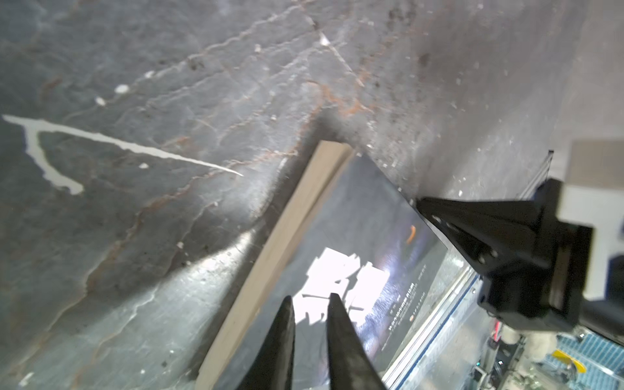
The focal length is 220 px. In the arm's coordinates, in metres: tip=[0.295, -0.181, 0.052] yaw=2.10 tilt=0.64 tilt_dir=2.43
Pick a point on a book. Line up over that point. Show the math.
Book: at (352, 244)
Going straight down, the gripper lands at: (275, 267)
Gap right in the image: about 0.060 m
Gap up in the image: about -0.006 m, after correcting for the viewing angle (in raw pixels, the point is above the landing spot)
Image right, in the arm's axes = (cos(yaw), sin(yaw)) = (cos(2.10), sin(2.10)) = (-0.505, 0.863)
Image up, in the arm's axes = (-sin(yaw), cos(yaw)) = (-0.863, -0.505)
Move = gap right * image right + gap up * image up = 0.060 * (-0.505, 0.863) + (-0.006) * (-0.863, -0.505) = (-0.025, 0.055) m
Goal = tip + move = (0.295, -0.181) + (-0.025, 0.055) = (0.270, -0.126) m
Distance to move = sqrt((-0.025)^2 + 0.055^2) = 0.060 m
Lined up before the move (within 0.02 m)? 0.060 >= 0.02, so no
